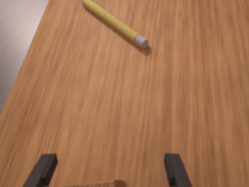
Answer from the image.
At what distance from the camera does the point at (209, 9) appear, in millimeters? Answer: 190
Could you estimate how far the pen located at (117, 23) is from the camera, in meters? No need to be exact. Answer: 0.20
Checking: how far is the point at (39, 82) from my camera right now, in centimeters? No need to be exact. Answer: 20
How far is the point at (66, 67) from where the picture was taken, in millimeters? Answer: 199
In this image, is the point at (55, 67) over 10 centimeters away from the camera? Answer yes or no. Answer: yes
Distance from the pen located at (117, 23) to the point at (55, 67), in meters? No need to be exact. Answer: 0.08
